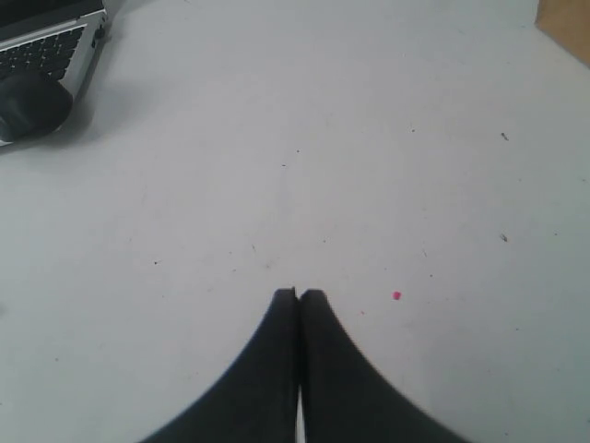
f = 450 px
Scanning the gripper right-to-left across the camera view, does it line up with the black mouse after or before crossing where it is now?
after

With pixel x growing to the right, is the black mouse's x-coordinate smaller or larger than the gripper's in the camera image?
smaller

